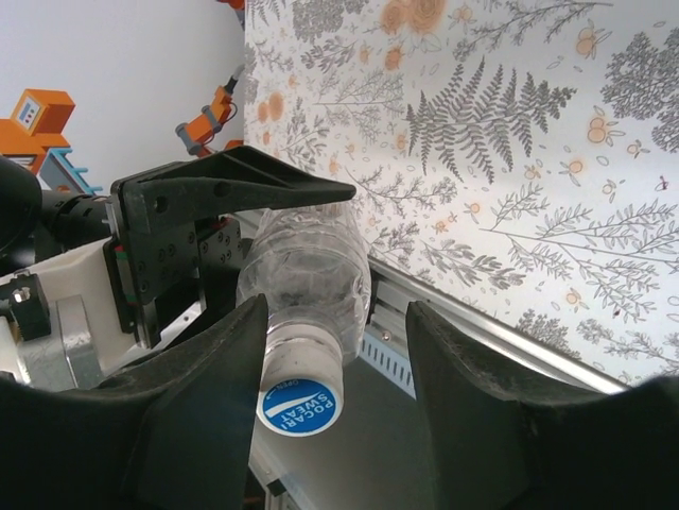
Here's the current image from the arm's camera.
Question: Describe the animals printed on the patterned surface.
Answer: The surface is printed with plants such as ferns and leafy sprigs, not animals.

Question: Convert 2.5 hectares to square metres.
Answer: 2.5 hectares is 25,000 square metres.

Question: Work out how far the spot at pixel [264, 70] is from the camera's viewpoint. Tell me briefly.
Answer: Around 0.609 m.

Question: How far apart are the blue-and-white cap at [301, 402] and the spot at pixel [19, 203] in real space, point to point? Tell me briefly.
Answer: ~0.184 m

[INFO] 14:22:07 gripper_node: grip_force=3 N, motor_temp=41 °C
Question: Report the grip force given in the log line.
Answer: 3 N

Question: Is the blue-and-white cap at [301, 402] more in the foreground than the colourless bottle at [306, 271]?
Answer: yep

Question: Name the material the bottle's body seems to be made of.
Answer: Clear plastic

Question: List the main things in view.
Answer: Clear bottle, black gripper fingers, another robot gripper, plant-patterned surface, orange robot parts

